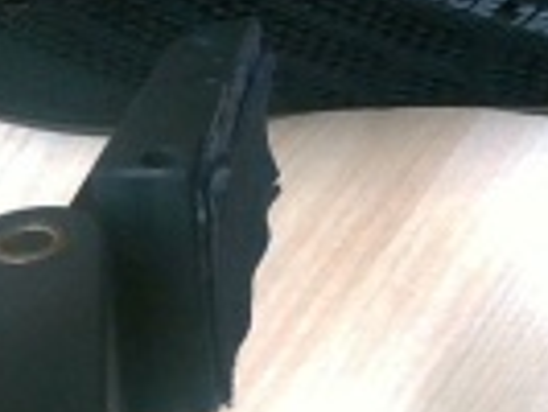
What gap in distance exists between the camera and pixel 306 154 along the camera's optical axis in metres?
0.23

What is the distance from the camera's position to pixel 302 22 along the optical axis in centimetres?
17.9

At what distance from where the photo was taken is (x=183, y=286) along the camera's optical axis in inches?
3.37

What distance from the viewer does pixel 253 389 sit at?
0.24 meters

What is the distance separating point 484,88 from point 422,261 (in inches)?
2.37

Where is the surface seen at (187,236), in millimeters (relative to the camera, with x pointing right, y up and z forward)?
(-7, -3, 83)

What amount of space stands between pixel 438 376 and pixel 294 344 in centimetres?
3.8

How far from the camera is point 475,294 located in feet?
0.76

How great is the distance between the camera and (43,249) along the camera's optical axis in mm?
79

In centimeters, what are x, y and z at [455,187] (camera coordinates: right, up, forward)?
(4.7, 0.5, 22.7)

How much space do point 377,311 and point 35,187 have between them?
0.308ft

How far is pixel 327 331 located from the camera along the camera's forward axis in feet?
0.78

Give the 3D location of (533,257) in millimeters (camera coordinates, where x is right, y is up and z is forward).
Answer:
(67, -13, 227)

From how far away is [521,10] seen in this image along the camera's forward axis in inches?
6.72

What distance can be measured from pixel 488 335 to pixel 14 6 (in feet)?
0.46

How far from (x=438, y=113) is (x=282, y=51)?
0.190ft

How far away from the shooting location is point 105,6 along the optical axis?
180mm
